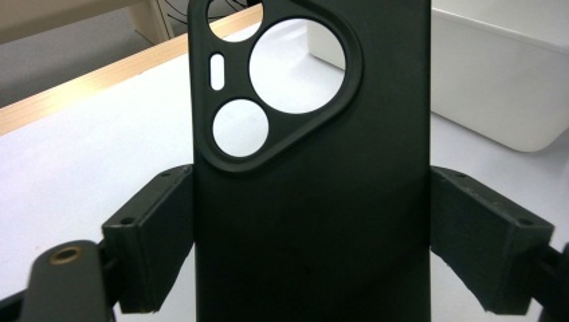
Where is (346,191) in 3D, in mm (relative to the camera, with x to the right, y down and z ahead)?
(17, 8, 81)

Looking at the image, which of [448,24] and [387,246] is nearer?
[387,246]

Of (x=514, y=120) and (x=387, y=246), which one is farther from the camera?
(x=514, y=120)

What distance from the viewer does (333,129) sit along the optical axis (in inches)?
3.10

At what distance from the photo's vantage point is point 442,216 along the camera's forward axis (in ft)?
0.26

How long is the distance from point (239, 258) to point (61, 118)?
32.2 centimetres

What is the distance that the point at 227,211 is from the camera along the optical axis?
8.3 cm

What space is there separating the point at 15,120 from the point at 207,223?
1.276 ft

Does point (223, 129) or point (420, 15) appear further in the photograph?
point (223, 129)

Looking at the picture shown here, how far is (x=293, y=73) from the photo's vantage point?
350 mm

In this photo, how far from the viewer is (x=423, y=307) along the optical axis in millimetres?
85

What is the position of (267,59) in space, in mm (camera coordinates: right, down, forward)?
(-21, -130, 372)

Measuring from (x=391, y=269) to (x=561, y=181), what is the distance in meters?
0.24

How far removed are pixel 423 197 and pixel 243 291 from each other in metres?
0.06

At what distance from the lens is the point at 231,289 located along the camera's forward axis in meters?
0.09

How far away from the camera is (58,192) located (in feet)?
0.79

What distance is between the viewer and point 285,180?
3.18 inches

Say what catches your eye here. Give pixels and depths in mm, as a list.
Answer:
- long white bin [495,74]: 222 mm
- case [316,222]: 82 mm
